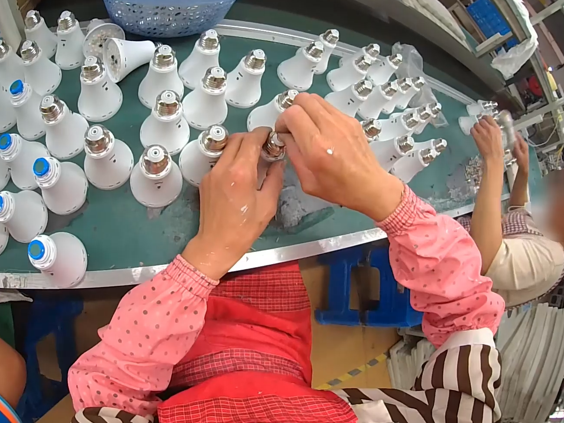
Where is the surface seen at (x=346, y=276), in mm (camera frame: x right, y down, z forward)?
(272, 269, 1069)

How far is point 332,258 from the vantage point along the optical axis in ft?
3.75

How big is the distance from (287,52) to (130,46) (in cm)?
29.1

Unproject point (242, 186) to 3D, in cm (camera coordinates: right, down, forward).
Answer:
(-3.6, -2.3, 24.2)

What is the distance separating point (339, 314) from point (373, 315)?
0.18 m

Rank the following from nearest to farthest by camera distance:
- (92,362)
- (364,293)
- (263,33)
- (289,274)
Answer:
1. (92,362)
2. (263,33)
3. (289,274)
4. (364,293)

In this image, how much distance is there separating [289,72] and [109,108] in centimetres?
28.8

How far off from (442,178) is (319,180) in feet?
1.61

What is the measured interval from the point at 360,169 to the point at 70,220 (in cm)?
32.7

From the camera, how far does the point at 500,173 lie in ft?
1.39

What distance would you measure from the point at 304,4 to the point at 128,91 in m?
0.48

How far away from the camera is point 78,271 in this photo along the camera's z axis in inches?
9.01

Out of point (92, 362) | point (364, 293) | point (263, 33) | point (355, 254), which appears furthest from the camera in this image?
point (364, 293)

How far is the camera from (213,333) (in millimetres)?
378

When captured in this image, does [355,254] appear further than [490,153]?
Yes

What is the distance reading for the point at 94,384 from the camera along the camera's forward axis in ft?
0.56

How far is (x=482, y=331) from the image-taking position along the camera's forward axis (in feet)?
0.74

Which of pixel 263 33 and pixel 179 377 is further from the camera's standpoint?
pixel 263 33

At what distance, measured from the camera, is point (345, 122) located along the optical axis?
0.763 ft

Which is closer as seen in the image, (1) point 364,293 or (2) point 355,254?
(2) point 355,254

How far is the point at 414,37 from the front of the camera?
767mm

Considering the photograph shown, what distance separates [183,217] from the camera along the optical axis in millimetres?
309

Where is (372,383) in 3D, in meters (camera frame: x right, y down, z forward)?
(0.564, 1.037, 1.295)
